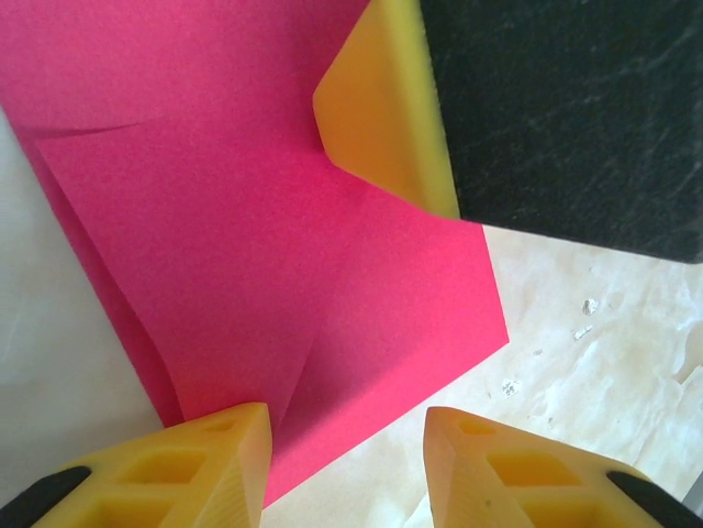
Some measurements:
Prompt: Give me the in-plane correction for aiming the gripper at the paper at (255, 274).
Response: Left by 2.0 cm; up by 2.9 cm

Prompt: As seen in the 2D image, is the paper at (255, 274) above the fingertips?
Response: Yes

